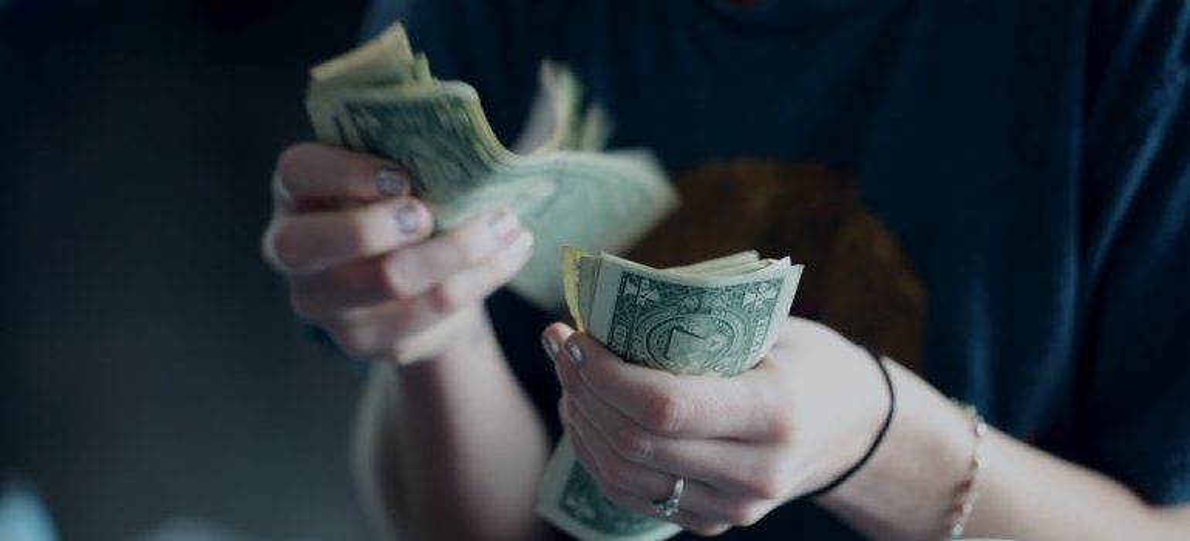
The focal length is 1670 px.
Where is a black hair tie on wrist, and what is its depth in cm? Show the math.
Pixel: (878, 435)
Edge pixels: (821, 495), (890, 376)
Size in pixels = sqrt((890 - 821)**2 + (495 - 376)**2) = 138 px
Actual size ~ 4.3 cm
Depth = focal length * actual size / size in pixels = 1670 * 4.3 / 138 = 52.0 cm
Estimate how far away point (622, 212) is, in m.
0.576
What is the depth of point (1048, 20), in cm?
59.1
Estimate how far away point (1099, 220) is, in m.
0.584
